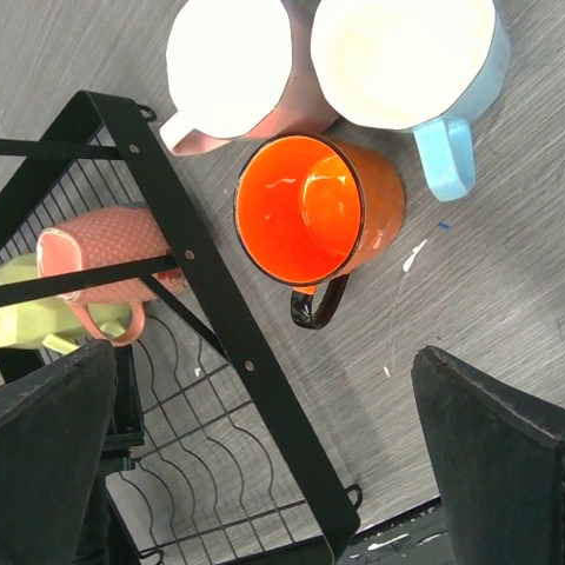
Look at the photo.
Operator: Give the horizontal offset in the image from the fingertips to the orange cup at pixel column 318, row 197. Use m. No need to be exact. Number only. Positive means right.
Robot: 0.04
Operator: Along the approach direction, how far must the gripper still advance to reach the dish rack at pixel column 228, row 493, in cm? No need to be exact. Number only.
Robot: 7
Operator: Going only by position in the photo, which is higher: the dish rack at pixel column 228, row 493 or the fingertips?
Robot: the fingertips
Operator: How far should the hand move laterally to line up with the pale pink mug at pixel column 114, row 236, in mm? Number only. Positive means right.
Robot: -106
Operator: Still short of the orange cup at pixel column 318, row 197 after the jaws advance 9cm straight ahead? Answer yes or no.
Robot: yes
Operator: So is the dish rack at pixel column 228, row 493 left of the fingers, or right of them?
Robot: left
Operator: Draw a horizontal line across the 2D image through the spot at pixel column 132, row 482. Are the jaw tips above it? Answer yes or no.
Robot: yes
